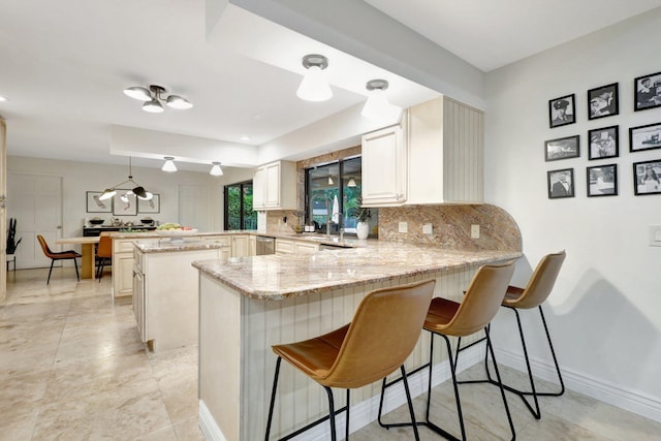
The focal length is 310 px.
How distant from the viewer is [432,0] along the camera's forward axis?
5.79ft

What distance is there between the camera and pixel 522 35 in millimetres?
2131

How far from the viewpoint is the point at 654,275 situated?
6.15ft

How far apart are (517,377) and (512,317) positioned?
17.4 inches

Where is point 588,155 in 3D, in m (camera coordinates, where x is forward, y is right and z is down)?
(2.11, 1.74, -0.44)

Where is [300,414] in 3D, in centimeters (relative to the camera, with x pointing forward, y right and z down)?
(154, -15, 96)

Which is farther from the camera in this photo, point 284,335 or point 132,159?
point 132,159

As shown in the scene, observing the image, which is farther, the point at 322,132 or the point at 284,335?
the point at 322,132

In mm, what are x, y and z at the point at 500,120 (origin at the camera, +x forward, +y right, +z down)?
(2572, 1404, -828)

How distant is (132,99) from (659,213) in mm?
4421

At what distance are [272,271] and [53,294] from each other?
4868 millimetres

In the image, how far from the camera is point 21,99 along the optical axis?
3283mm

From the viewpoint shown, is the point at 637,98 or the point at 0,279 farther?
the point at 0,279

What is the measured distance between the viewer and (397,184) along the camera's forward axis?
112 inches

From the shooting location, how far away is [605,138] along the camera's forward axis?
2.02 meters

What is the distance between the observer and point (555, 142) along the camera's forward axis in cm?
225

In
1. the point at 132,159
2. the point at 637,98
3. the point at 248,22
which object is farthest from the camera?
the point at 132,159

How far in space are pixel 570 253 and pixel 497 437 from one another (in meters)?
1.34

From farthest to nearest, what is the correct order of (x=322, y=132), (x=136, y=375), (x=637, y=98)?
1. (x=322, y=132)
2. (x=136, y=375)
3. (x=637, y=98)

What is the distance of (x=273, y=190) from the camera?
4.99 meters

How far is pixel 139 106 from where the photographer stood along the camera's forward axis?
3.44 m

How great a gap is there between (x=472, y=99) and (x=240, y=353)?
8.23ft

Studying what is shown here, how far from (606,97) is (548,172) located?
1.82 feet
